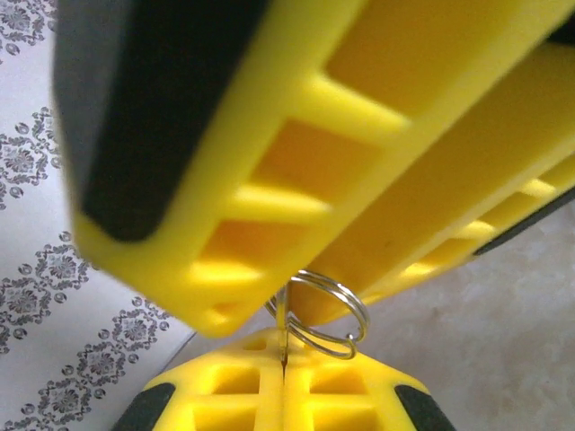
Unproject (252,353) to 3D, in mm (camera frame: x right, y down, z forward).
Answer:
(-6, 29, 76)

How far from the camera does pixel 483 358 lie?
0.25m

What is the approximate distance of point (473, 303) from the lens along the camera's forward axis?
285mm

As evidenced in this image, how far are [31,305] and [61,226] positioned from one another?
0.11 meters

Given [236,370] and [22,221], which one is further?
[22,221]

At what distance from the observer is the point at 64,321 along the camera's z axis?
0.47m

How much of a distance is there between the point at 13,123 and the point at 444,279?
0.53 metres

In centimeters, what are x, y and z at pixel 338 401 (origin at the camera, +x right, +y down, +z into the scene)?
(1.0, 3.1, 5.9)

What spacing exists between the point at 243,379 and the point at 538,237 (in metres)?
0.32

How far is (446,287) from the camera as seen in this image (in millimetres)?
314

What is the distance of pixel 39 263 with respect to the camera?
45.4 cm

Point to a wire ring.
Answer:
(322, 311)

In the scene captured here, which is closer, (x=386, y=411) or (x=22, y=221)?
(x=386, y=411)

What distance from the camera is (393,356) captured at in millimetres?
294

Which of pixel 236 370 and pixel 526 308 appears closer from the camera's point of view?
pixel 236 370

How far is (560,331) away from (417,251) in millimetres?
250

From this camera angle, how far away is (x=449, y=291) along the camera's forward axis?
309 mm

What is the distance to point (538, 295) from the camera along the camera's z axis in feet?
0.84
